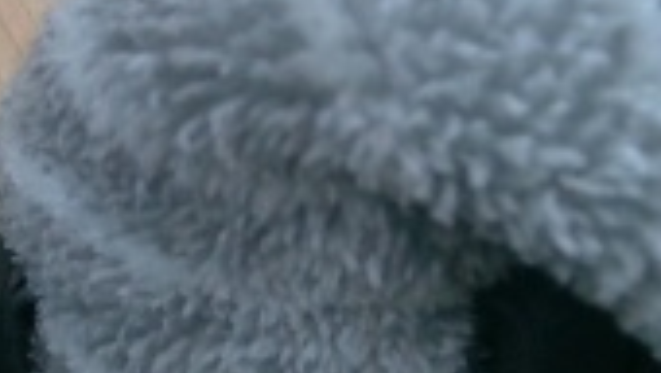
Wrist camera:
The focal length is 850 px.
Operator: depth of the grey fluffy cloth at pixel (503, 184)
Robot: 6.4 cm
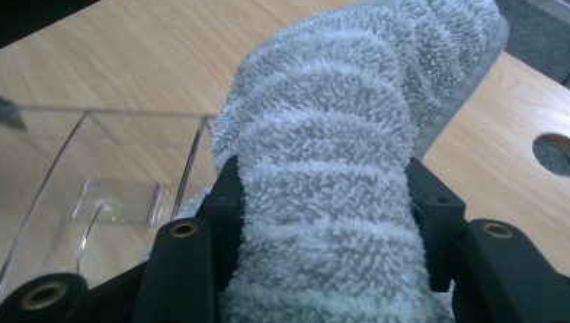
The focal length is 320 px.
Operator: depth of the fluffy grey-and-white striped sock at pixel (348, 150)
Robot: 7.6 cm
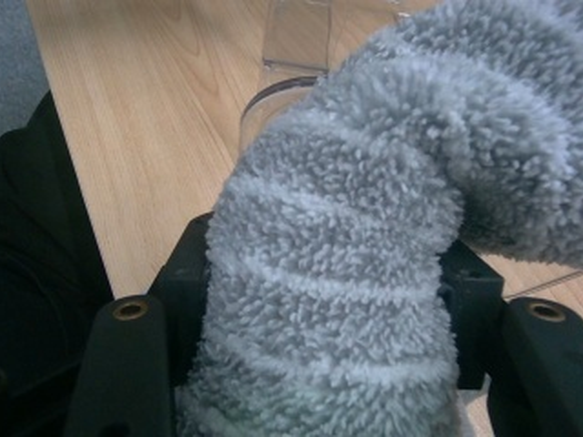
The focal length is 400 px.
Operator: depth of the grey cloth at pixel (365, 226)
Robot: 6.9 cm
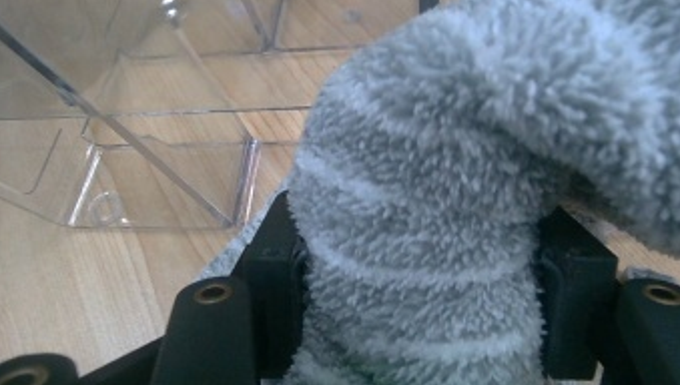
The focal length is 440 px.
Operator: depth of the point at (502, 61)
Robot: 6.2 cm
